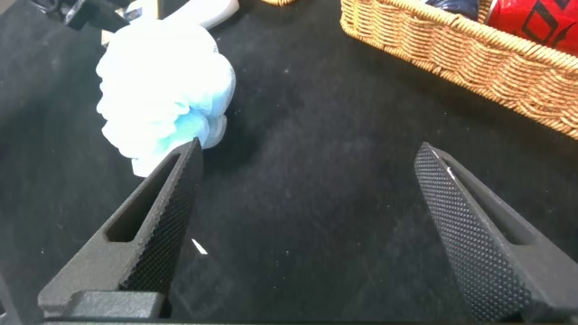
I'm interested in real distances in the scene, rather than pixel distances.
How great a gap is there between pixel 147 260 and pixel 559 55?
0.862ft

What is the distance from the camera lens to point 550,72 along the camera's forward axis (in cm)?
20.2

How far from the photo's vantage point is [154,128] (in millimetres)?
254

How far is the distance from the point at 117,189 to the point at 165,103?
15.1 cm

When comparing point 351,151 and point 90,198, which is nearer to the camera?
point 351,151

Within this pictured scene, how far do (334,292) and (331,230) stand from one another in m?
0.05

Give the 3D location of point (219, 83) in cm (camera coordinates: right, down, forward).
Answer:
(-6.0, -7.3, 26.1)

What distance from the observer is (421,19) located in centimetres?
24.1

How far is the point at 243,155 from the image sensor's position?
305 millimetres

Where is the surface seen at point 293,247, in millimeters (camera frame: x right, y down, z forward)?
(5, 72, 256)

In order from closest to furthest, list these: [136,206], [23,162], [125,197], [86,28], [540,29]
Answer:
1. [136,206]
2. [540,29]
3. [125,197]
4. [23,162]
5. [86,28]

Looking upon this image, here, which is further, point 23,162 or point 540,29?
point 23,162

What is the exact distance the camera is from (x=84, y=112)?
15.89 inches

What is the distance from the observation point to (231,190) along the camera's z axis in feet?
0.97

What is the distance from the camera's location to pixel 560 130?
0.753 feet

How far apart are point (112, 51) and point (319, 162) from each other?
0.20m

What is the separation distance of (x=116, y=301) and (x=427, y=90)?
0.946 feet

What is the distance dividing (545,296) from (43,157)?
0.51 metres

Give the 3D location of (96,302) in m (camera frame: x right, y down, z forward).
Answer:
(-0.041, 0.029, 0.062)

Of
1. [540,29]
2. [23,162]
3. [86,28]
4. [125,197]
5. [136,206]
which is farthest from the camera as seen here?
[86,28]

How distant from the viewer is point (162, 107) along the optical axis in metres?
0.25

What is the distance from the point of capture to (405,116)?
0.27 m
